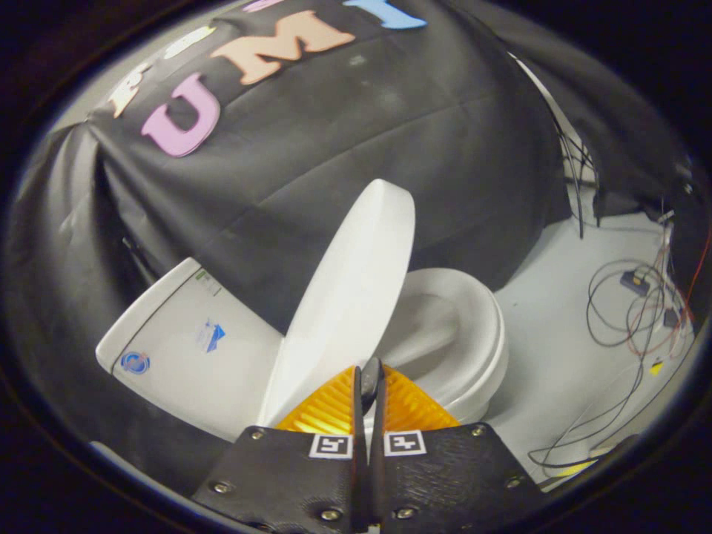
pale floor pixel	<553, 371>
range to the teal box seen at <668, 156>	Can't see any teal box.
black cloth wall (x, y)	<346, 140>
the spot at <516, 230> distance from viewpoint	71 centimeters.
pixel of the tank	<183, 349>
